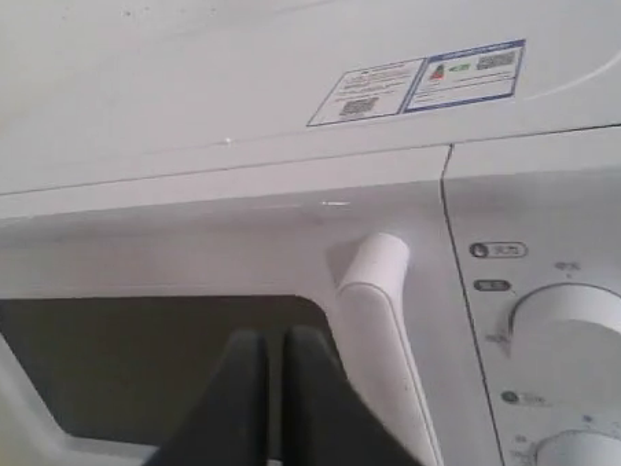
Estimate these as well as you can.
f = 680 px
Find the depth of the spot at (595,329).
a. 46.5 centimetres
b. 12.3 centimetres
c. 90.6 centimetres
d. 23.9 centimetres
d
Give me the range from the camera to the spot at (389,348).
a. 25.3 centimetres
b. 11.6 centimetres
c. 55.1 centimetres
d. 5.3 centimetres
a
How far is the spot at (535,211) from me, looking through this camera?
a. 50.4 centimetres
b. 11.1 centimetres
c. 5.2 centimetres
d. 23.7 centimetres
d
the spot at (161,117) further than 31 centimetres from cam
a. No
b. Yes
b
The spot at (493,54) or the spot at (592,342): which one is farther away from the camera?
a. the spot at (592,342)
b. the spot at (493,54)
b
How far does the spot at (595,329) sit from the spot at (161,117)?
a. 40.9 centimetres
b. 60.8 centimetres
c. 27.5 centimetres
c
